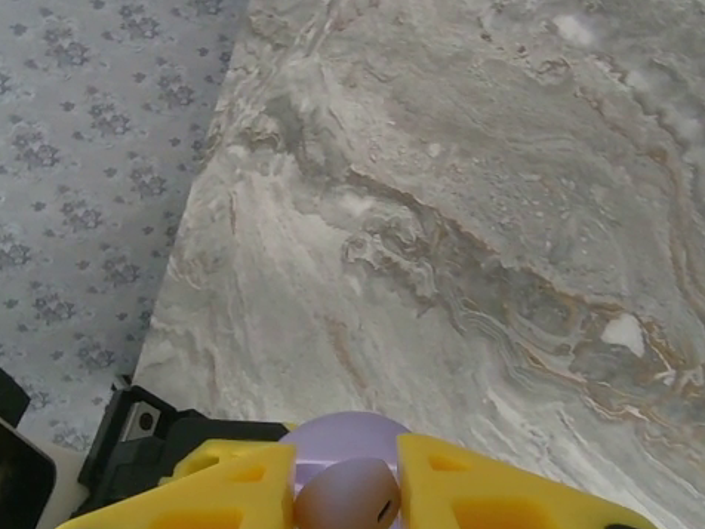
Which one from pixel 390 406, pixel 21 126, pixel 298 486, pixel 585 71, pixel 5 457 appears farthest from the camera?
pixel 21 126

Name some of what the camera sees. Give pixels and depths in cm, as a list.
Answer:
- carried earbud (341, 501): 8.6 cm

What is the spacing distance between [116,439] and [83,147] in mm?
525

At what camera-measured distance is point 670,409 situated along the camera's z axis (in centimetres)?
26.8

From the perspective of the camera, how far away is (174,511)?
0.234ft

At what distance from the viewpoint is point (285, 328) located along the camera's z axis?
1.620 ft

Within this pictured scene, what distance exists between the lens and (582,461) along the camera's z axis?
0.963 feet

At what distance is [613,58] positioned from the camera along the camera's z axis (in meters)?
0.32

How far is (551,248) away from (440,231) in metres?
0.08

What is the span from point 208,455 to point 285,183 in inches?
14.83

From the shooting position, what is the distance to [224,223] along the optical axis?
23.71 inches

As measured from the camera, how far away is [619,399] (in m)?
0.28

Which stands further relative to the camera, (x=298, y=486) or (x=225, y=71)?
(x=225, y=71)

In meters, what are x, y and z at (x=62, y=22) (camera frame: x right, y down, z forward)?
(-0.305, -0.254, 0.591)

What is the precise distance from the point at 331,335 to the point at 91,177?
38.3 cm

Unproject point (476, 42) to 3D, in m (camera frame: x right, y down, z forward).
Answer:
(0.084, -0.151, 0.390)

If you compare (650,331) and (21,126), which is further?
(21,126)

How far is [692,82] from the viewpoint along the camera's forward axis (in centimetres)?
28.3
